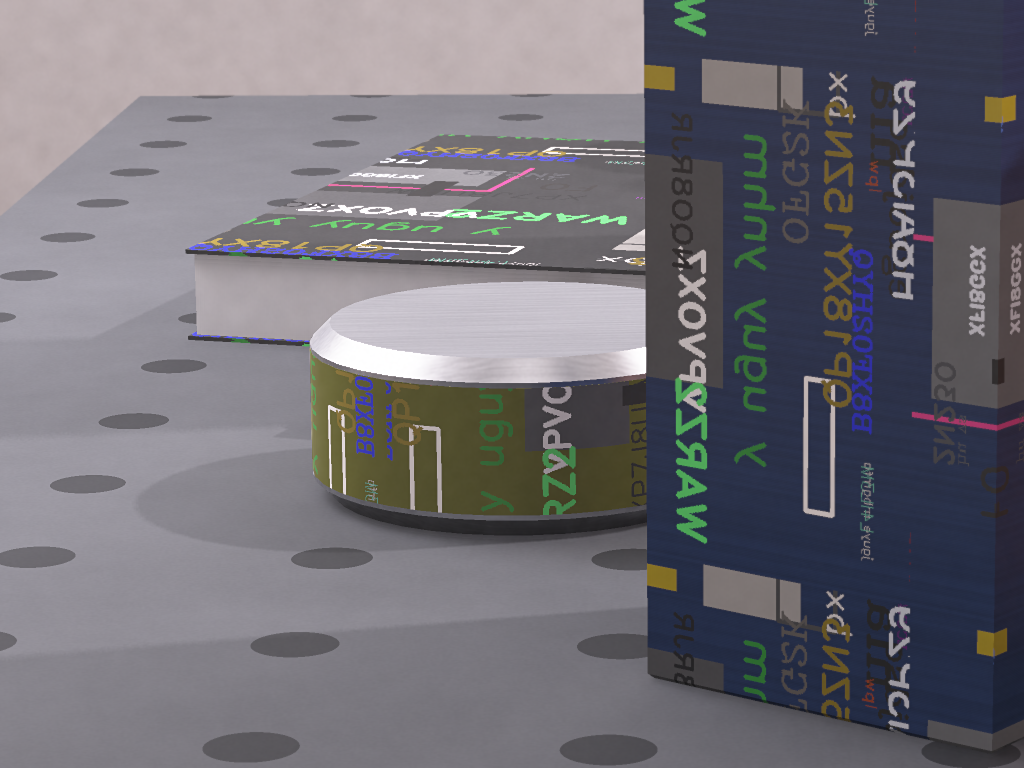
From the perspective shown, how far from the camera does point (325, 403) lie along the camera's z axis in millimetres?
722

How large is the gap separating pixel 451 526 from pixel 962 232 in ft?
0.579

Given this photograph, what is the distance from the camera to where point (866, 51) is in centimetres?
56.4

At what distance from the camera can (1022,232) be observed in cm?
55.9

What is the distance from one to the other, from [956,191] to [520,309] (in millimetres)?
199

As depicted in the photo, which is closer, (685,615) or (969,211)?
(969,211)

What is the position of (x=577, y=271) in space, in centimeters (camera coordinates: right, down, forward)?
(1.5, -2.6, 85.6)

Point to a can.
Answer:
(485,408)

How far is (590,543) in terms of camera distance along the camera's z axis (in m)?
0.700

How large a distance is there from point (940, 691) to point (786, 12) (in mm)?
109

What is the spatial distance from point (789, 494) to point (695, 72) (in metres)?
0.069

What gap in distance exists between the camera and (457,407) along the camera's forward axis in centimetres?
69.9

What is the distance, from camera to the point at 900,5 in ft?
1.832

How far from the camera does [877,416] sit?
0.575m

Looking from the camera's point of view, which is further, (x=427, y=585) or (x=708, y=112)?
(x=427, y=585)

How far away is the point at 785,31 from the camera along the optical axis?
22.56 inches

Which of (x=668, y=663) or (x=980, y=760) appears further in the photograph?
(x=668, y=663)

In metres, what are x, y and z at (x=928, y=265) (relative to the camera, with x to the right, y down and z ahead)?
(0.064, -0.018, 0.563)
